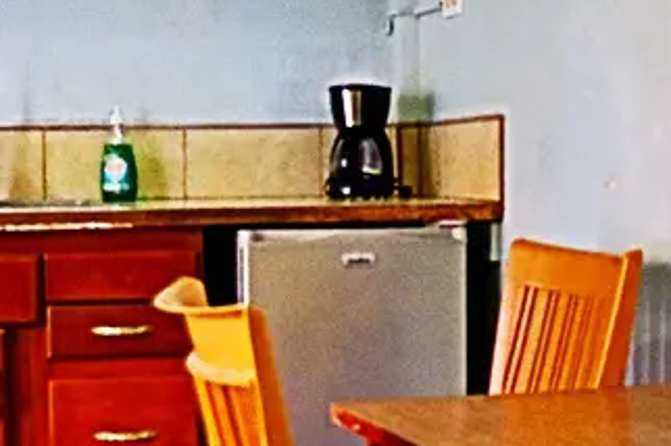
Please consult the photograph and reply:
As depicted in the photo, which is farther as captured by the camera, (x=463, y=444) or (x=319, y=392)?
(x=319, y=392)

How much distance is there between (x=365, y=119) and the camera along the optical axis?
3690mm

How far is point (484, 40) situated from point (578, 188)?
60 cm

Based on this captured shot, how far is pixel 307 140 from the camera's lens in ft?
13.0

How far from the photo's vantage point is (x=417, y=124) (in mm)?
3912

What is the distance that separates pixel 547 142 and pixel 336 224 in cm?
45

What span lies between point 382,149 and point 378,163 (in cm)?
4

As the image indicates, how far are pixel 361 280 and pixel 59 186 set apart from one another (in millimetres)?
945

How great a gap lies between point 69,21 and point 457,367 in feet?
4.20

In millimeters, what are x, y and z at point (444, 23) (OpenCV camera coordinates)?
(246, -450, 3714)

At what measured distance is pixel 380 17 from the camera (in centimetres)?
402

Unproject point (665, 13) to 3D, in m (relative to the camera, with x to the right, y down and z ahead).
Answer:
(0.52, -0.33, 2.64)

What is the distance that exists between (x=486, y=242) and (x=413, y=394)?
377 mm

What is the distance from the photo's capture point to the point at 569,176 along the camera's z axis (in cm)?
302

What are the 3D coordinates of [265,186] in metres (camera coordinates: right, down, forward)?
(-0.17, -0.09, 3.94)

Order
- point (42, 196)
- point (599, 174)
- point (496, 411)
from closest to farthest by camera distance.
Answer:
point (496, 411) < point (599, 174) < point (42, 196)

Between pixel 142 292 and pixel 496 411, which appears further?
pixel 142 292

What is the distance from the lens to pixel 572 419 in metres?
1.90

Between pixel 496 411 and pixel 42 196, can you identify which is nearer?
pixel 496 411

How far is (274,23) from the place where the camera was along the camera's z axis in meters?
3.96

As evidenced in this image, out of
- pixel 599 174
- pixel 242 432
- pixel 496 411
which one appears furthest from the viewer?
pixel 599 174

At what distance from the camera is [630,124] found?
109 inches

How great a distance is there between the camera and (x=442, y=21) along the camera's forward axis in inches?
147
